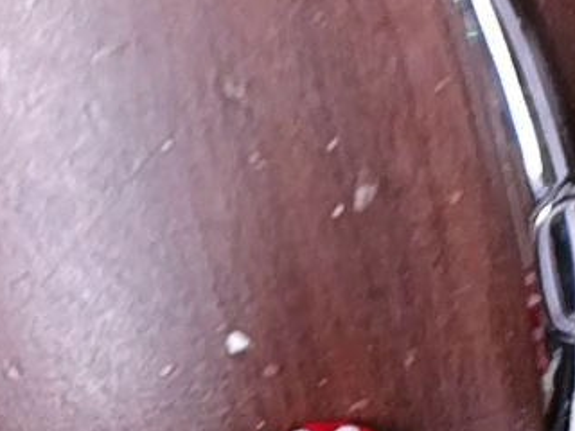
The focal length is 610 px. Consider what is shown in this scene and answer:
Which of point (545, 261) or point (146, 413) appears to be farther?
point (146, 413)

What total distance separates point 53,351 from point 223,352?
2.7cm

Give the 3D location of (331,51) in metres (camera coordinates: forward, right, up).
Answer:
(0.074, 0.005, 0.020)

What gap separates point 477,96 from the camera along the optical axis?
74 mm

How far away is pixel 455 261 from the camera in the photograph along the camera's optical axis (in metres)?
0.081

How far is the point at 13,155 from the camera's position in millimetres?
79

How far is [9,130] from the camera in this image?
7.8 centimetres

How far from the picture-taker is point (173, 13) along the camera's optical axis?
7.3 cm

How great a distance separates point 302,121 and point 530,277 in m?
0.038

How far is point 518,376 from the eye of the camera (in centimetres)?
8.5

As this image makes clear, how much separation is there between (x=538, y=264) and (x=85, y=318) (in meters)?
0.063

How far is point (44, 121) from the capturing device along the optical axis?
78mm

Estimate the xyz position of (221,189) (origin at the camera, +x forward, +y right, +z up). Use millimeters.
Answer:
(79, -9, 3)

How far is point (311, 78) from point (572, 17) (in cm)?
3.5

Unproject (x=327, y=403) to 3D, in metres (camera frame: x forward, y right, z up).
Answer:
(0.088, 0.006, -0.028)

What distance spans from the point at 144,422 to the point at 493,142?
0.217ft

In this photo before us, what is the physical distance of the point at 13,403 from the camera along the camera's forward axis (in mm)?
91

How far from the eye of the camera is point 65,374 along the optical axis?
0.088 m
